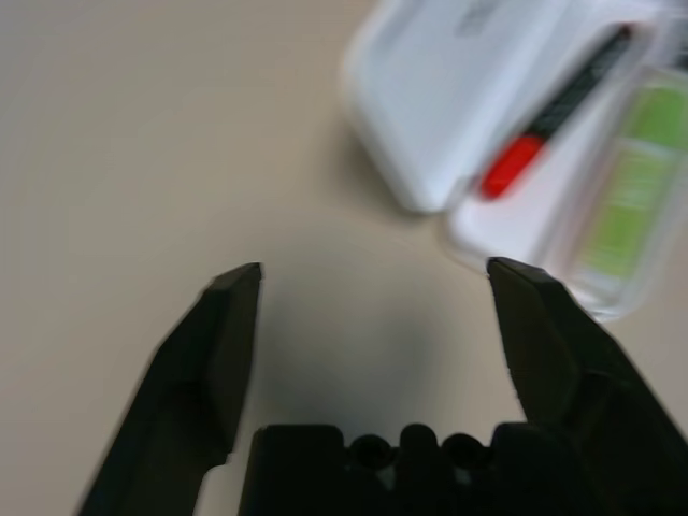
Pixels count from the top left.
greater camera distance (pixel (x=58, y=454), pixel (x=25, y=267)): Pixel (x=25, y=267).
camera range to pixel (x=138, y=255): 8 inches.
closest to lens, pixel (x=286, y=102) or pixel (x=297, y=461): Pixel (x=297, y=461).
